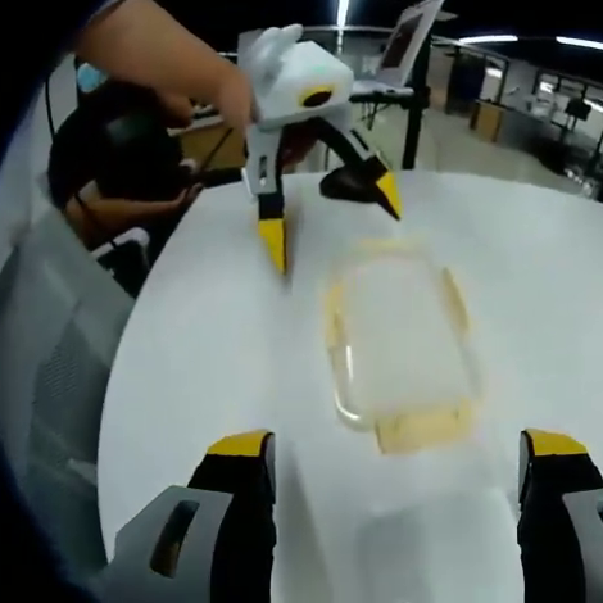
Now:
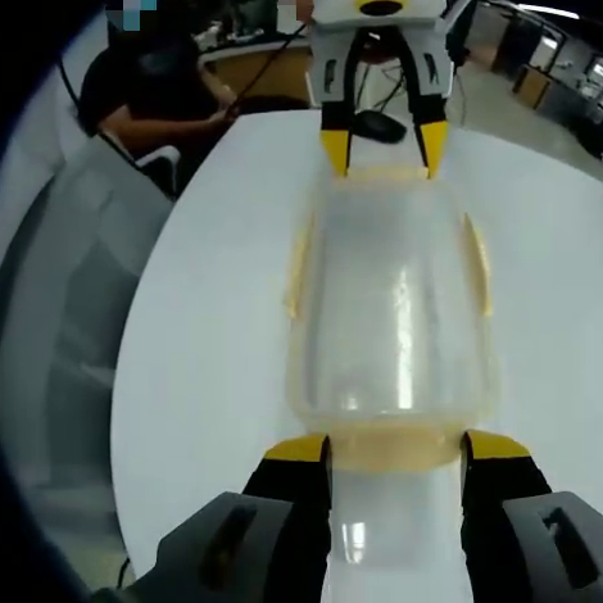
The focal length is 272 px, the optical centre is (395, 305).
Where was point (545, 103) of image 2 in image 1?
[503, 133]
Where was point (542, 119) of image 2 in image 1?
[503, 150]
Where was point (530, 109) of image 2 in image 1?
[490, 142]
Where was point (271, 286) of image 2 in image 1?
[258, 414]
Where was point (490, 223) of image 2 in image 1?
[507, 278]
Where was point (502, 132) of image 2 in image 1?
[469, 172]
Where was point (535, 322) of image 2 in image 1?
[584, 384]
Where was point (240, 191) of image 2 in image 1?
[204, 283]
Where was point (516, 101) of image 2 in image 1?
[475, 138]
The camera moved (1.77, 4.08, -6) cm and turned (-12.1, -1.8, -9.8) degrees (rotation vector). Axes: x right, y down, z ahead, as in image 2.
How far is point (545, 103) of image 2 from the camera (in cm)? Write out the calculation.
Same point in image 1: (503, 133)
Lens distortion: too large to triangulate
Depth by eye ≈ 299.5 cm
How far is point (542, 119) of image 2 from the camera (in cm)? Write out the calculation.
Same point in image 1: (503, 150)
Lens distortion: too large to triangulate
Depth by eye ≈ 301.5 cm
